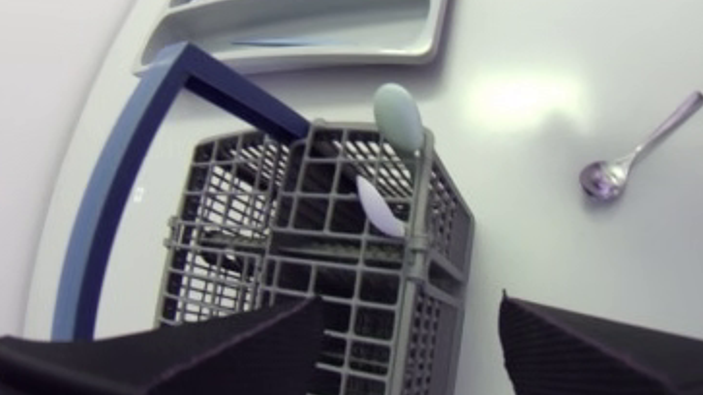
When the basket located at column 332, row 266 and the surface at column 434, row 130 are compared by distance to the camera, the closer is the basket located at column 332, row 266.
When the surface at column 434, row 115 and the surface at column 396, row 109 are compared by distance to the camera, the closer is the surface at column 396, row 109.
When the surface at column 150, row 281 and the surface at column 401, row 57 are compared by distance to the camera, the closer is the surface at column 401, row 57.
